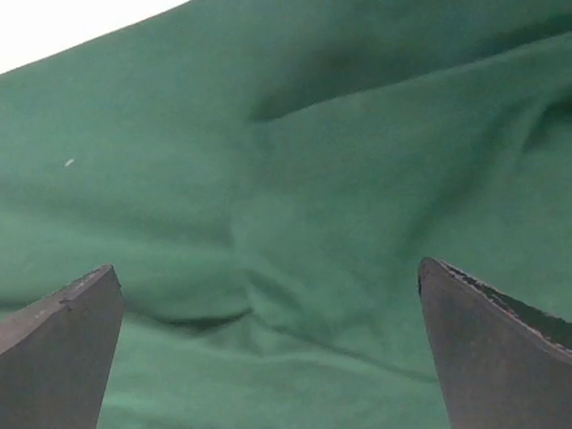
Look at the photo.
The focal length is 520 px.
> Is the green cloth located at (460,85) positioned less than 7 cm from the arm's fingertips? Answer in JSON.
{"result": false}
